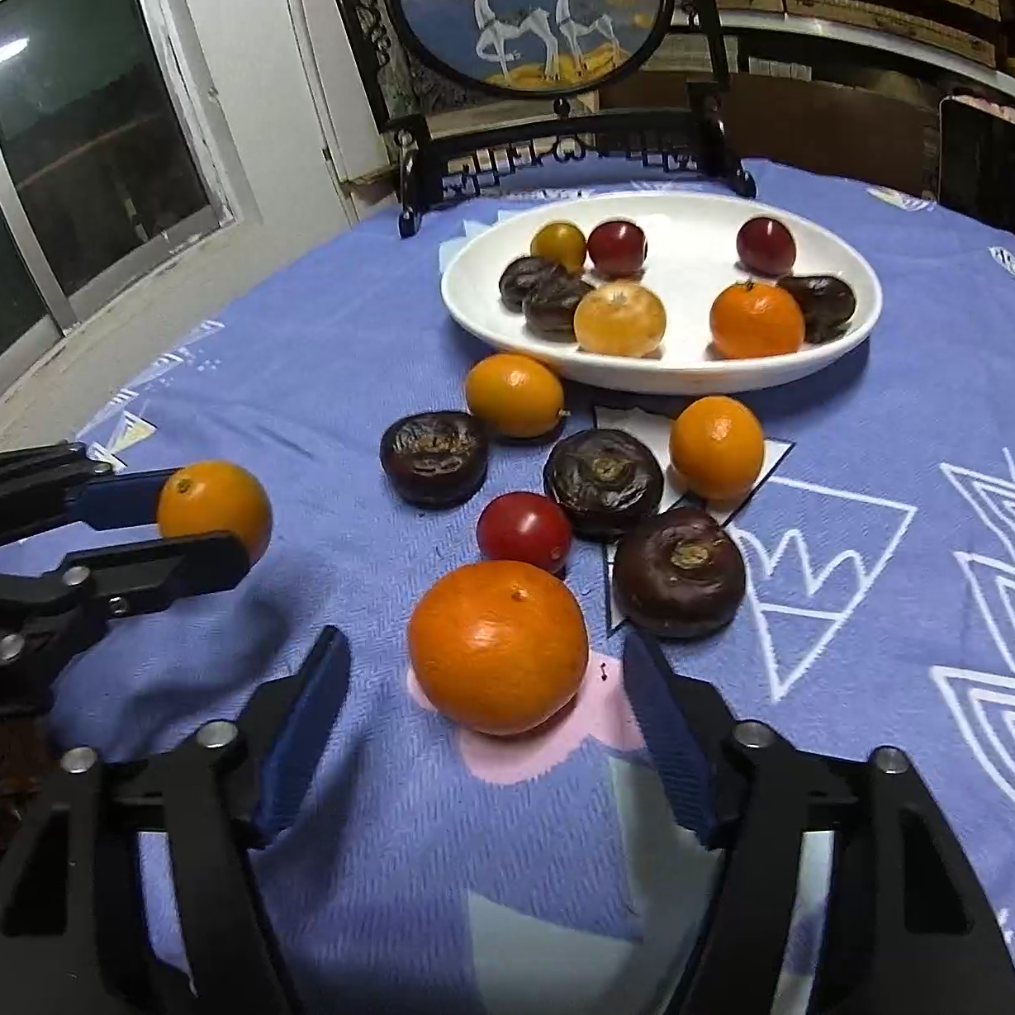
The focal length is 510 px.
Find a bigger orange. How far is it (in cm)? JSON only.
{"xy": [495, 636], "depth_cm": 11.2}
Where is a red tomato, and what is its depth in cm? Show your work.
Pixel: (528, 528)
Edges: (479, 519), (571, 538)
Size in pixels = √((571 - 479)² + (538 - 519)²) = 94 px
Actual size ≈ 2.9 cm
Distance = focal length × actual size / size in pixels = 510 × 2.9 / 94 = 15.7 cm
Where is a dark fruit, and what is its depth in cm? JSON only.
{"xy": [680, 573], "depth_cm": 13.6}
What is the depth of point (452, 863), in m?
0.107
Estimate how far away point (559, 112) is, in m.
0.438
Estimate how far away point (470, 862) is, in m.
0.107
